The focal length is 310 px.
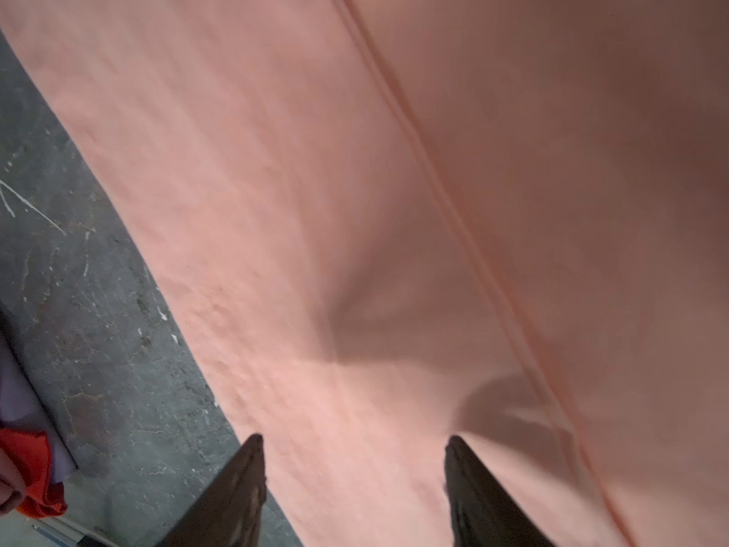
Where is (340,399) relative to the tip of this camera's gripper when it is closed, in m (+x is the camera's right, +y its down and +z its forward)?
(-0.006, -0.002, 0.033)

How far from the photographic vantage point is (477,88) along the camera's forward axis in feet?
0.252

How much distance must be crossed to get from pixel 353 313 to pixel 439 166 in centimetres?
5.5

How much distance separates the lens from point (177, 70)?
10.6cm

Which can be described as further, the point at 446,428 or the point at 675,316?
the point at 446,428

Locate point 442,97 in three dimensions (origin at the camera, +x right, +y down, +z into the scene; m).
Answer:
(0.020, -0.043, 0.080)

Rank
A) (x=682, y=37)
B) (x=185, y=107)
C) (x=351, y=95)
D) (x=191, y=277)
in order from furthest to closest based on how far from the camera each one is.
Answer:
(x=191, y=277) → (x=185, y=107) → (x=351, y=95) → (x=682, y=37)

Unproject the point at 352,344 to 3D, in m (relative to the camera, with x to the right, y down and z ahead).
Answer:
(-0.005, 0.025, 0.116)

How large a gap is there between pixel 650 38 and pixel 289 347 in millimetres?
133

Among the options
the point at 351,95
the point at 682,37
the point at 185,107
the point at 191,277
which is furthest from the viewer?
the point at 191,277

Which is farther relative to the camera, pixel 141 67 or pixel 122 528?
pixel 122 528

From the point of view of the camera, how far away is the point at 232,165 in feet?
0.358

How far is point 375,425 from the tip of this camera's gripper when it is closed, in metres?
0.032

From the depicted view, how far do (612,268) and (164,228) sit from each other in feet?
0.533

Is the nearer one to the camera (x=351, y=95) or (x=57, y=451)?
(x=351, y=95)

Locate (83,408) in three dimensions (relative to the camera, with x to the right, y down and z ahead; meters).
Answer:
(-0.227, 0.102, 0.239)

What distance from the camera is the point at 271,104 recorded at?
0.097 m

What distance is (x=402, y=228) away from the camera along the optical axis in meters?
0.095

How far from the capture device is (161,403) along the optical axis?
18.7 centimetres

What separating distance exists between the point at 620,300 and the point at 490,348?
0.114 ft

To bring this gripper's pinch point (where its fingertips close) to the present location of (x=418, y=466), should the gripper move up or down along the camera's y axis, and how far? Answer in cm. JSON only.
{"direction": "down", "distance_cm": 2.1}

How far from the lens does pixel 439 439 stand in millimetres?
115

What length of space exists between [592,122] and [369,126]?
0.177ft

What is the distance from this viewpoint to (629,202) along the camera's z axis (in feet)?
0.240

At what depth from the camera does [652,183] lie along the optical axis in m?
0.071

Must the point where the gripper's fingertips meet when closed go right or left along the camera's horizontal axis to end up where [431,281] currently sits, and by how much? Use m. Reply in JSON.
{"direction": "right", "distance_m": 0.025}

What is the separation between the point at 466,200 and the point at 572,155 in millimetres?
25
